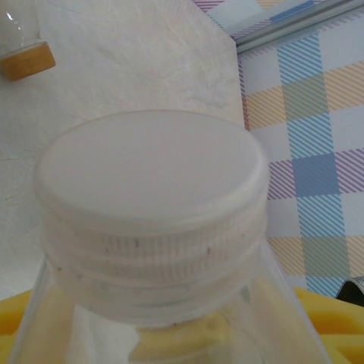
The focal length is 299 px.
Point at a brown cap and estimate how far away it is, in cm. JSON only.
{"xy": [26, 61], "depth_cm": 22.7}
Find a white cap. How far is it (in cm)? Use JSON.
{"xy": [151, 190], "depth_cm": 6.2}
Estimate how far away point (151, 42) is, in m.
0.41
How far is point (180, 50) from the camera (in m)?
0.48
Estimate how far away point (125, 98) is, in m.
0.36
